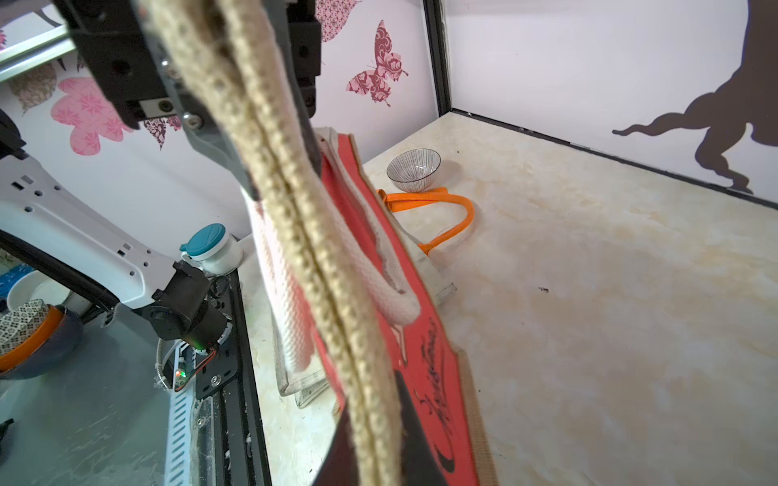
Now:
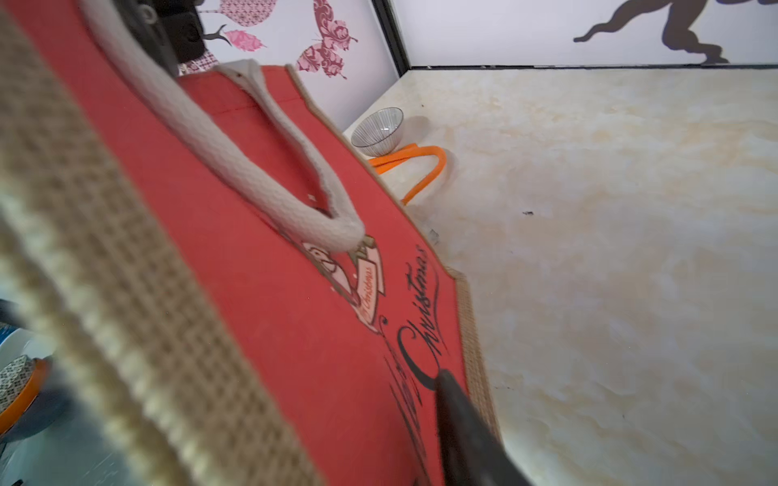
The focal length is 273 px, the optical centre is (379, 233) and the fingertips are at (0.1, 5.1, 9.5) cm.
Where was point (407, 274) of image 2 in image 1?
[421, 346]
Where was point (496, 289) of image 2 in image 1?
[503, 356]
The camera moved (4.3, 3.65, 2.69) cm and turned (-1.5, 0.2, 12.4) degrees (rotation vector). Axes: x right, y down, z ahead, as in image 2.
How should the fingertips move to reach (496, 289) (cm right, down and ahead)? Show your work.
Same point in image 1: (503, 356)
Lens distortion: small, but non-square pixels can throw off triangulation
Estimated depth: about 31.7 cm
Right of the camera: about 13.7 cm
Down from the camera: about 6.0 cm
Offset = (right, down, depth) - fingertips = (13.7, 6.0, 31.7) - (0.1, 5.1, 9.5) = (13.6, 0.9, 22.2) cm
Between the fingers? no
